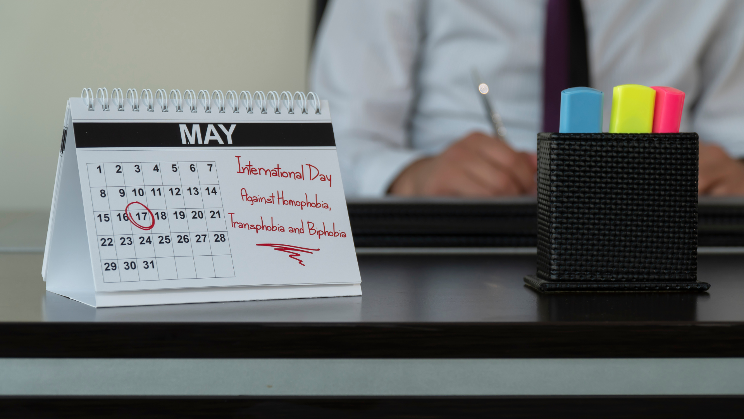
- the desk calendar at pixel column 198, row 200 → the woven texture pen holder at pixel column 617, row 213 length: 0.245 meters
- breadth of the desk calendar at pixel column 198, row 200: 0.167 meters
- the woven texture pen holder at pixel column 617, row 213 grasp width: 0.096 meters
- the yellow highlighter cap at pixel column 632, row 109 grip opening: 0.025 meters
- dist the pink highlighter cap at pixel column 667, row 109 to the yellow highlighter cap at pixel column 632, row 109: 0.022 meters
